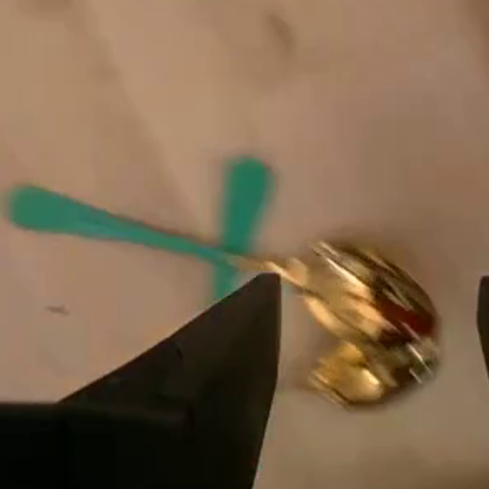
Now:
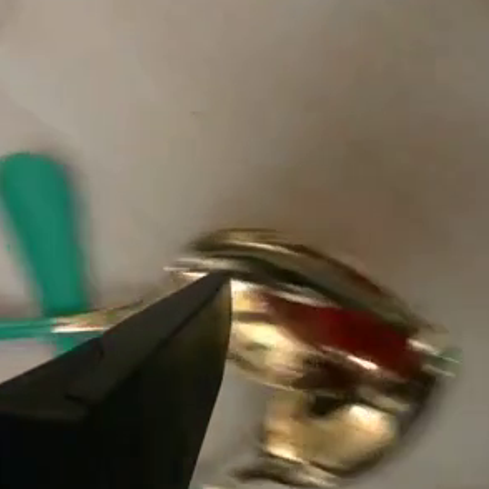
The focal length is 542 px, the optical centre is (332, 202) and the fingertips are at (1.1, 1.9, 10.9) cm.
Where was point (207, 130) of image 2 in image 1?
[349, 176]
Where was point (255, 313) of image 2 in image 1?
[361, 296]
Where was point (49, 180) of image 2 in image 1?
[257, 176]
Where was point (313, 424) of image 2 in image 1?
[345, 369]
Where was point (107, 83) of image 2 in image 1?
[312, 138]
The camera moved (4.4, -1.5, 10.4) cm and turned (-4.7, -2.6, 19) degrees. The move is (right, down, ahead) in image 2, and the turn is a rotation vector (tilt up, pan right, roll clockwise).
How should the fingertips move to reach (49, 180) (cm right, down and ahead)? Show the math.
Same point in image 1: (257, 176)
Lens distortion: small
Corrected for the turn = (257, 176) rotated by (4.7, 2.6, -19) degrees = (269, 154)
Disparity in x = 269 - 49 = 220 px
Pixels from centre = 269 - 332 = -63 px
Depth = (focal length * move right - pixels from centre * move ahead) / disparity = (542 * 4.4 - (-63) * 10.4) / 220 = (2384.8 - (-655.2)) / 220 = 3040 / 220 = 13.8 cm
Right of the camera = (x - centre x) * depth / focal length = (49 - 332) * 13.8 / 542 = -7.2 cm
Down from the camera = (y - centre y) * depth / focal length = (180 - 202) * 13.8 / 542 = -0.6 cm
From the fingertips = (right, down, depth) - fingertips = (-7.2, -0.6, 13.8) - (1.1, 1.9, 10.9) = (-8.3, -2.5, 2.9) cm
Would closing now pinch that exact spot? no
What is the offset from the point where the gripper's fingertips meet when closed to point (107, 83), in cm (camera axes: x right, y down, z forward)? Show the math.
Same point in image 1: (312, 138)
Lens distortion: small
Corrected for the turn = (312, 138) rotated by (4.7, 2.6, -19) degrees = (309, 99)
Disparity in x = 309 - 107 = 202 px
Pixels from centre = 309 - 332 = -23 px
Depth = (focal length * move right - pixels from centre * move ahead) / disparity = (542 * 4.4 - (-23) * 10.4) / 202 = (2384.8 - (-239.2)) / 202 = 2624 / 202 = 13.0 cm
Right of the camera = (x - centre x) * depth / focal length = (107 - 332) * 13.0 / 542 = -5.4 cm
Down from the camera = (y - centre y) * depth / focal length = (83 - 202) * 13.0 / 542 = -2.9 cm
From the fingertips = (right, down, depth) - fingertips = (-5.4, -2.9, 13.0) - (1.1, 1.9, 10.9) = (-6.5, -4.8, 2.1) cm
Would closing now pinch that exact spot? no
